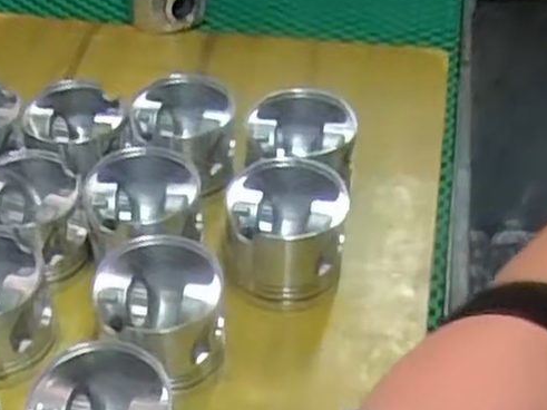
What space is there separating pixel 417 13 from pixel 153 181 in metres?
0.800

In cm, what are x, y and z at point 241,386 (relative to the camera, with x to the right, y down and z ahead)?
(-2.3, 13.0, 59.3)

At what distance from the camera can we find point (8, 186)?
66.6 cm

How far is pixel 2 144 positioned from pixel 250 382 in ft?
1.037

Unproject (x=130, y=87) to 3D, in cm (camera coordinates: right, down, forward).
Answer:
(-17.8, -14.4, 104.8)

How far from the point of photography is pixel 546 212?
5.479ft

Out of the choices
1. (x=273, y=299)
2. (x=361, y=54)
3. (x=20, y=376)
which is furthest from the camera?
(x=361, y=54)

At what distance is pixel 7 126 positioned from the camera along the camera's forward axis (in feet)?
2.382

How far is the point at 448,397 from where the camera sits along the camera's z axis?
0.841ft

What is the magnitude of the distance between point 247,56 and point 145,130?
0.324 m

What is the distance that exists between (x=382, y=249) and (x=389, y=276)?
0.035 metres

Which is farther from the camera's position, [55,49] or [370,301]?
[55,49]

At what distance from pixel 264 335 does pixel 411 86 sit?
525 mm

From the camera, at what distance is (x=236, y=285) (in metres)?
0.637

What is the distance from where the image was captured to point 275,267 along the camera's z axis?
2.018ft

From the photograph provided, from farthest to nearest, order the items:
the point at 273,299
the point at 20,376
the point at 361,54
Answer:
the point at 361,54 → the point at 273,299 → the point at 20,376

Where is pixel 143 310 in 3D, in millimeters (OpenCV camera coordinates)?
(-93, 75, 588)

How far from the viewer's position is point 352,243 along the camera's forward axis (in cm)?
69.2

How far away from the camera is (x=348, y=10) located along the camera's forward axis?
1350 millimetres

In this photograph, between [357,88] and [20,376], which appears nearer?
[20,376]

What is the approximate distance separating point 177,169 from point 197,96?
0.105 metres

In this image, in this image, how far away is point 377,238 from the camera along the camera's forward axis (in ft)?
2.326
